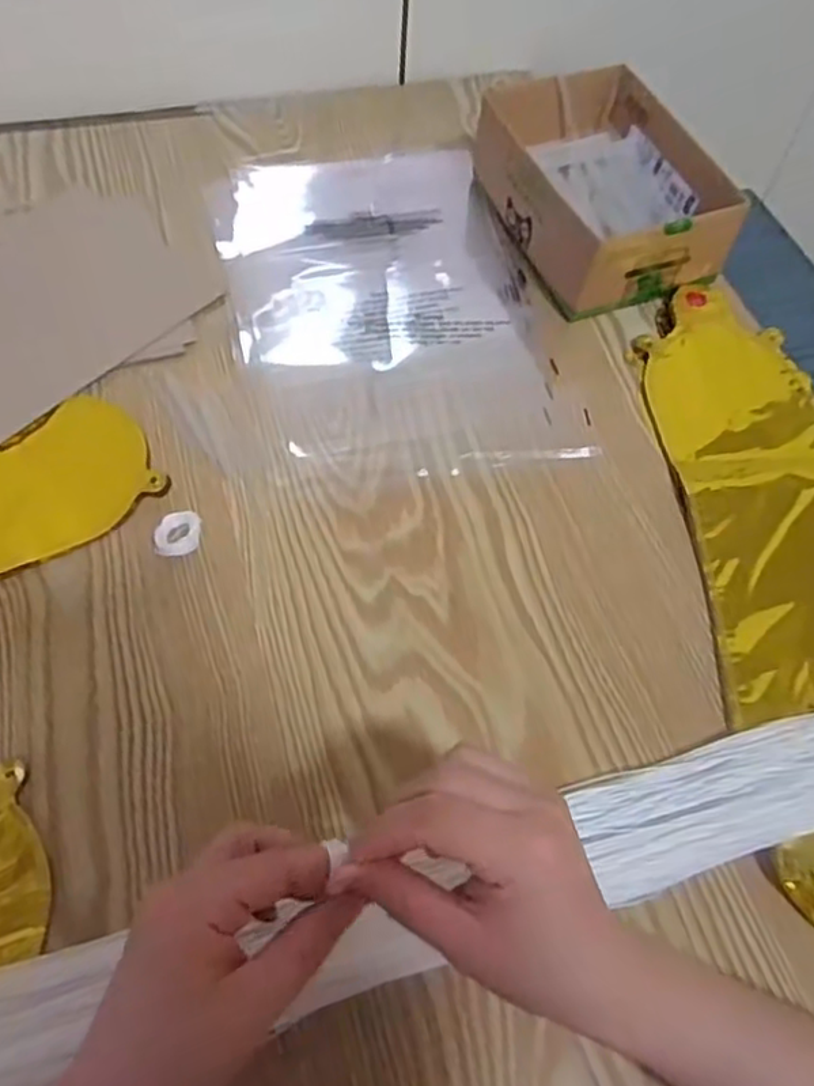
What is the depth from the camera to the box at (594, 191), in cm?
58.4
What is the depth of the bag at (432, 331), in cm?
56.5
